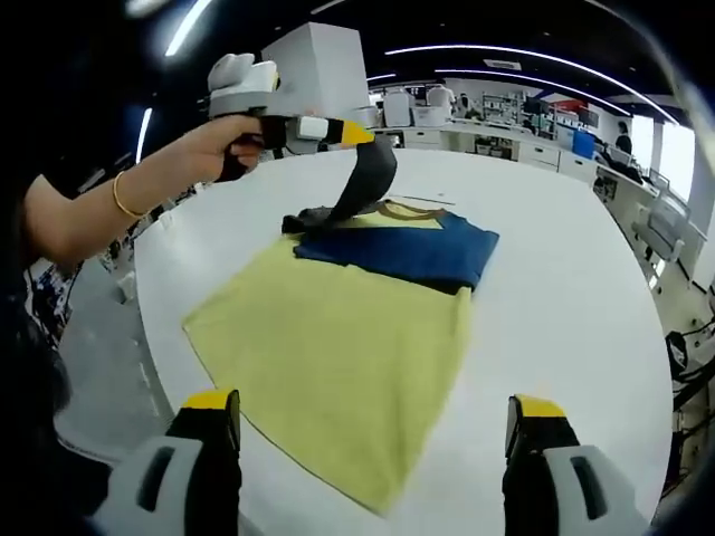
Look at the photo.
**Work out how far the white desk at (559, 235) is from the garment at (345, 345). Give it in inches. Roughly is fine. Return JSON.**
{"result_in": 17}

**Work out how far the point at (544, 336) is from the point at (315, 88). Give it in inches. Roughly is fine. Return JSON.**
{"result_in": 123}

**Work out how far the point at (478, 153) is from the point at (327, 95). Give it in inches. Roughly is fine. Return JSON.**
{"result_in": 127}

